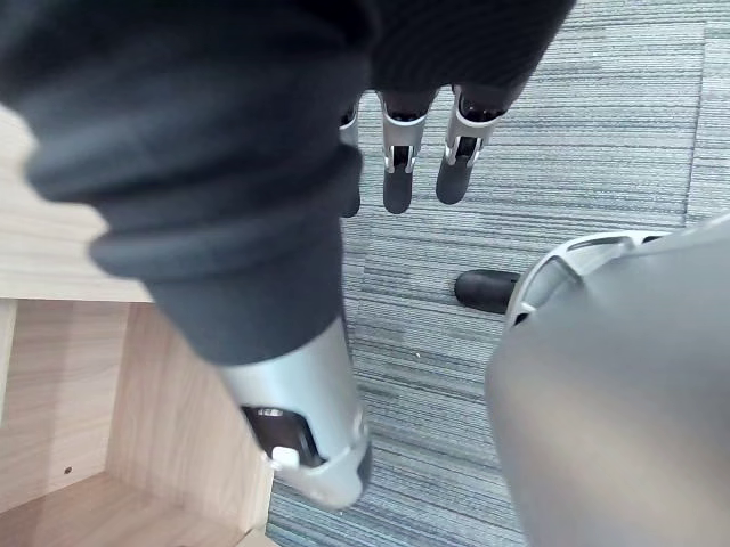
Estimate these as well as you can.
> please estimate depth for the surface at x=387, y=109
14.1 centimetres
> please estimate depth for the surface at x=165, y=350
67.5 centimetres
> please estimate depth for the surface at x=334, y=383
6.6 centimetres
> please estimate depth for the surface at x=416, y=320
59.7 centimetres
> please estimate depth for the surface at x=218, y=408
63.2 centimetres
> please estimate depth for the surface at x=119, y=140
3.8 centimetres
